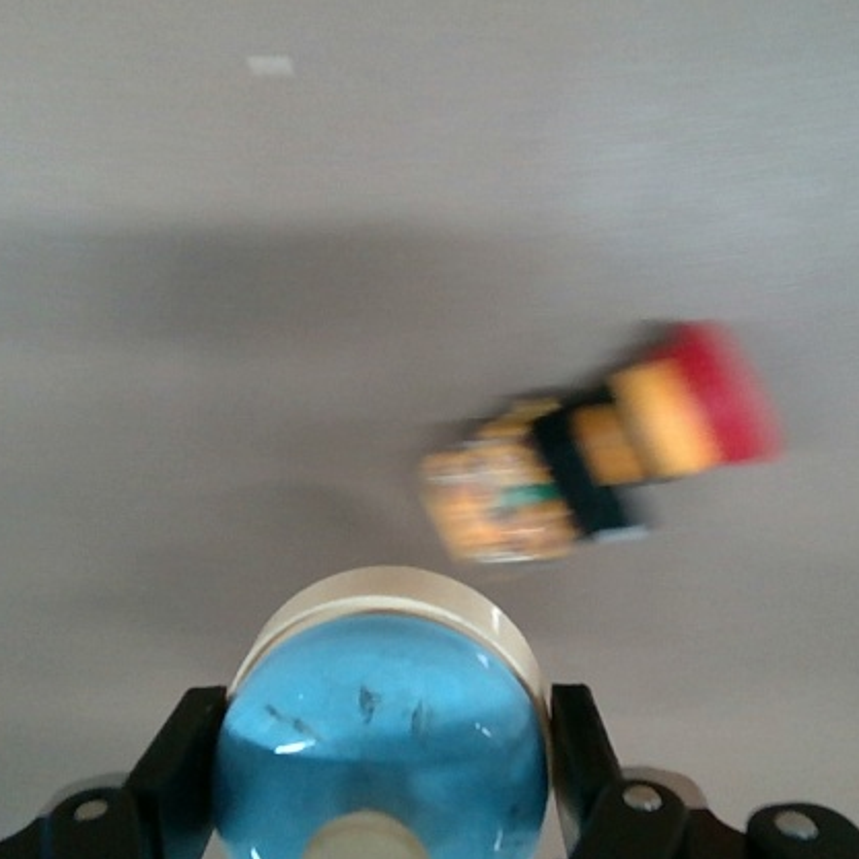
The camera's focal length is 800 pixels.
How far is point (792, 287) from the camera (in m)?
0.207
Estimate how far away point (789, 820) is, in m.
0.103
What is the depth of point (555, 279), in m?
0.211
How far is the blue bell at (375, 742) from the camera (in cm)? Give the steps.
Actual span: about 5.6 cm
Edge pixels: (219, 742), (548, 742)
Span in the image = 548 - 219 = 329 px
Depth = focal length * actual span / span in the image = 800 * 5.6 / 329 = 13.6 cm
